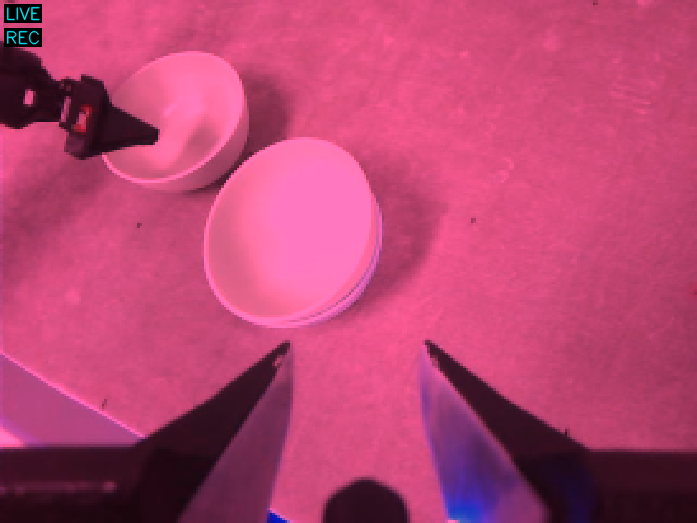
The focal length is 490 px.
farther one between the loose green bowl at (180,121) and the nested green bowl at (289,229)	the loose green bowl
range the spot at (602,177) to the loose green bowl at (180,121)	38.1 cm
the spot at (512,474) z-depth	7.5 cm
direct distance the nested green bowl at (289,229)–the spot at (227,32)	26.1 cm
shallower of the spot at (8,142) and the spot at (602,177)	the spot at (602,177)
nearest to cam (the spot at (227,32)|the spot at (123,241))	the spot at (123,241)
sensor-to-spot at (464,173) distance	40.5 cm
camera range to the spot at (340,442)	34.9 cm
